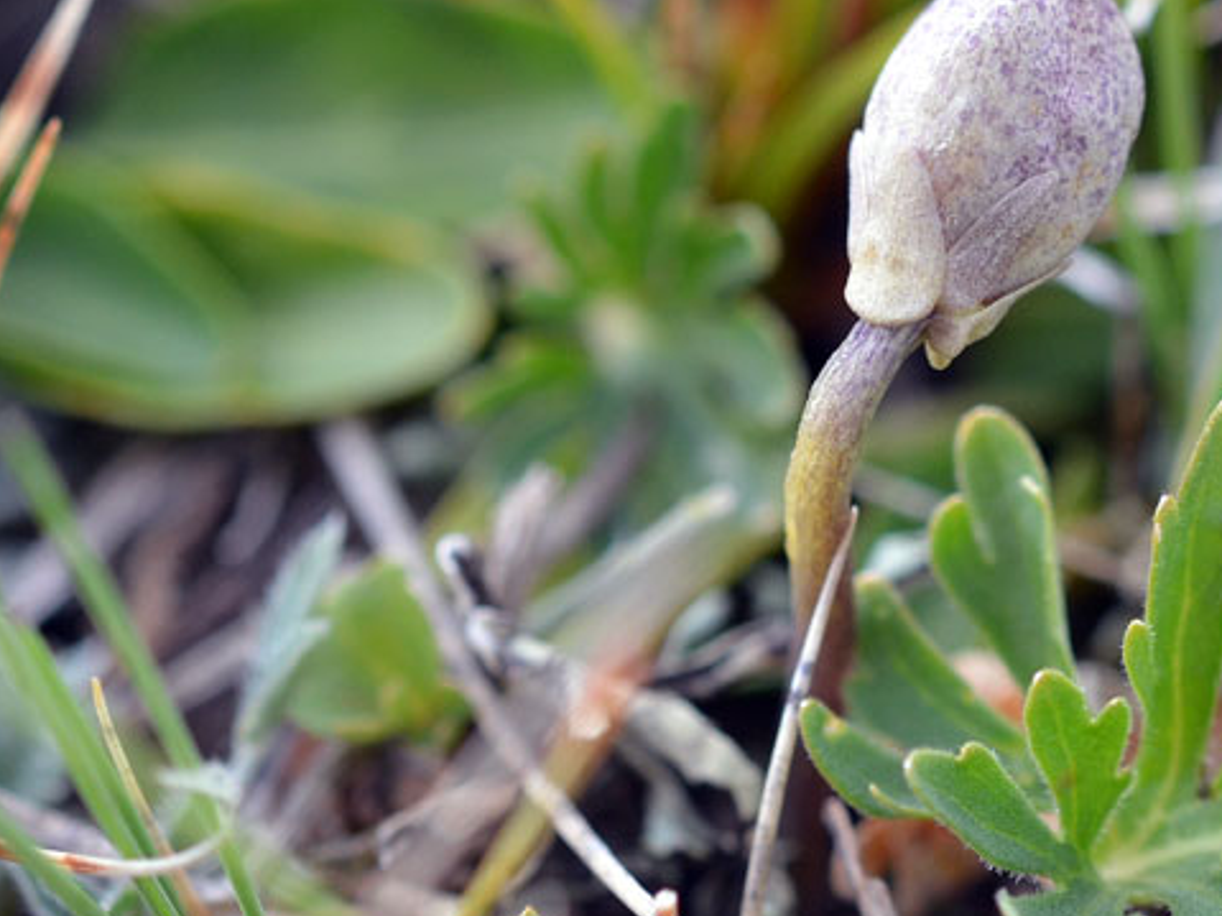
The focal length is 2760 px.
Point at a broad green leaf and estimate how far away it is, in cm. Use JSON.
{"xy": [350, 98], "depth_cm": 18.1}
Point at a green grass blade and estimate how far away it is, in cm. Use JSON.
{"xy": [146, 685], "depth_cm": 12.5}
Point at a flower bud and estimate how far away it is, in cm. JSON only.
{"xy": [991, 144], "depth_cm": 11.1}
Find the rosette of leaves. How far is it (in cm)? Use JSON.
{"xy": [1154, 743], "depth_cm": 11.9}
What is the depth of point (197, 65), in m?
0.181
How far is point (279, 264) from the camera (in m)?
0.173
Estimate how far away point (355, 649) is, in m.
0.136
